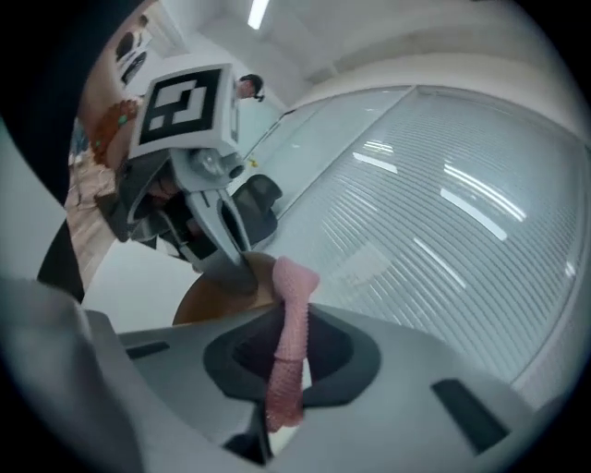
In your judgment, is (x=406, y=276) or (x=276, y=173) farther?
(x=276, y=173)

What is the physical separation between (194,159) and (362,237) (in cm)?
48.3

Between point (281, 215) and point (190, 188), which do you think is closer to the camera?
point (190, 188)

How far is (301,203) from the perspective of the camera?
2.450ft

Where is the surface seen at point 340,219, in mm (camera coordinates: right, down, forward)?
(181, -56, 542)

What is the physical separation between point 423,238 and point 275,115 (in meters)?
3.564

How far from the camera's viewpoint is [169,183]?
0.073 m

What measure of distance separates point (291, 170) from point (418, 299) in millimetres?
1008

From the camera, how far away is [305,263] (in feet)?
1.855

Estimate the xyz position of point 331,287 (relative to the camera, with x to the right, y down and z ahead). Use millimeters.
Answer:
(123, 187, 451)

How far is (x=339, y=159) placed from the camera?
0.686m

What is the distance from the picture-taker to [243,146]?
2769 mm

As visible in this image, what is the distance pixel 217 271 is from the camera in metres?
0.103

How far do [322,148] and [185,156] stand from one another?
959 mm

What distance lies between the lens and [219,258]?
0.097 meters

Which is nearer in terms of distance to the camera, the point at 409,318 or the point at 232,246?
the point at 232,246

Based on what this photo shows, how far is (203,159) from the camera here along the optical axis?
0.078 m

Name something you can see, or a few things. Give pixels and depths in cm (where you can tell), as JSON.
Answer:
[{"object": "bowl", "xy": [199, 300]}, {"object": "pink cloth", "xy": [294, 300], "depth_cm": 9.6}]
